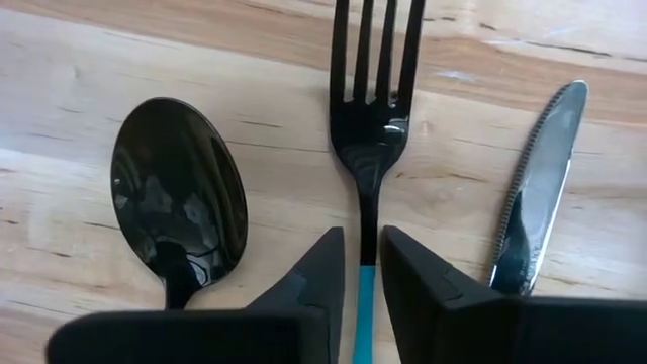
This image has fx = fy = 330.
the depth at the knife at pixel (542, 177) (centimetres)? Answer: The knife at pixel (542, 177) has a depth from the camera of 10.6 centimetres.
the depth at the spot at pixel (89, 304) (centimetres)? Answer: The spot at pixel (89, 304) has a depth from the camera of 11.5 centimetres.
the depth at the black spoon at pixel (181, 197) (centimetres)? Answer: The black spoon at pixel (181, 197) has a depth from the camera of 8.8 centimetres.
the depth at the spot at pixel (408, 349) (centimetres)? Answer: The spot at pixel (408, 349) has a depth from the camera of 7.7 centimetres.
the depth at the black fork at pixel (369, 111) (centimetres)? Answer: The black fork at pixel (369, 111) has a depth from the camera of 10.1 centimetres.
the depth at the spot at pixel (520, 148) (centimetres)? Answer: The spot at pixel (520, 148) has a depth from the camera of 10.6 centimetres.
